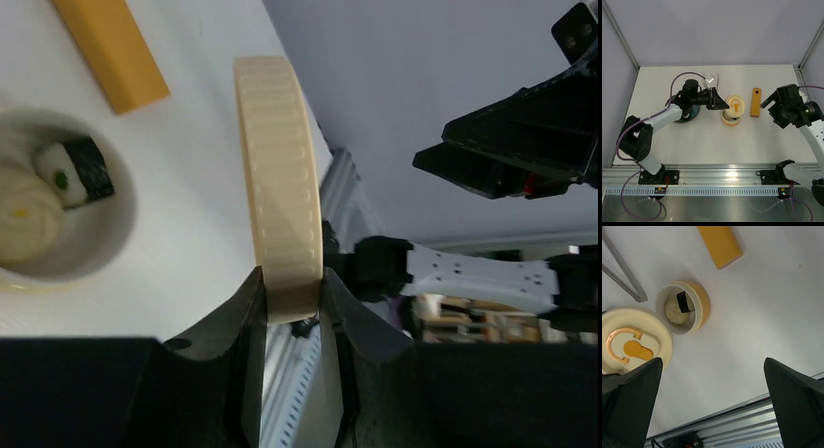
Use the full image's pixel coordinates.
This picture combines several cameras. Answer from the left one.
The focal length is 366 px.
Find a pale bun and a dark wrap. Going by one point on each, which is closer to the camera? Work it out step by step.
Pale bun: pixel (20, 220), depth ≈ 20.5 cm
Dark wrap: pixel (80, 174), depth ≈ 22.9 cm
Comparison: 20.5 < 22.9
Closer to the camera: pale bun
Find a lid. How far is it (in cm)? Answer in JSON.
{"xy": [278, 187], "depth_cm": 11.3}
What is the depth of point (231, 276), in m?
0.42
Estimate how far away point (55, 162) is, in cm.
23.0
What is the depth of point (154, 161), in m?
0.35
